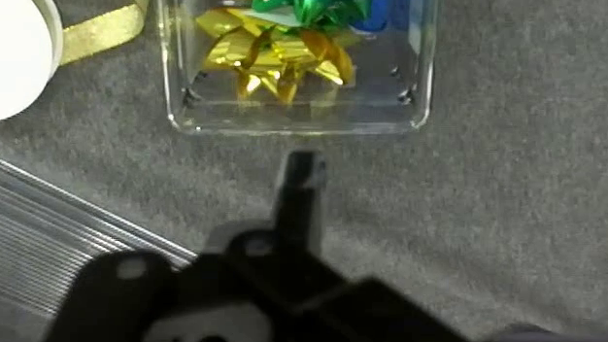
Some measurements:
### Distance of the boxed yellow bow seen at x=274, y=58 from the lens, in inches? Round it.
11 inches.

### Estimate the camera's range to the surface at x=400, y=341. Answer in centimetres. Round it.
9 centimetres.

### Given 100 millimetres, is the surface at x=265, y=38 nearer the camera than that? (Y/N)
N.

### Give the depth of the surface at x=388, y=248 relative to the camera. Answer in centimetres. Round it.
43 centimetres.

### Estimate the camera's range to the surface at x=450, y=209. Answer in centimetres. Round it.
42 centimetres.

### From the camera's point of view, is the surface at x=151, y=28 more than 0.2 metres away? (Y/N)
Y.

